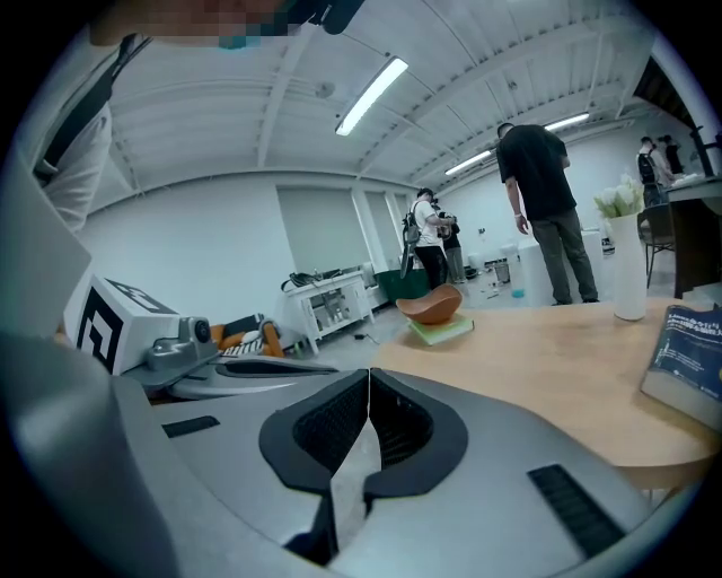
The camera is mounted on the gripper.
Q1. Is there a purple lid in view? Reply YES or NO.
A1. NO

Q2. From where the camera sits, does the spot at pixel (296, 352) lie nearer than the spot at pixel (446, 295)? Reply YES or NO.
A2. NO

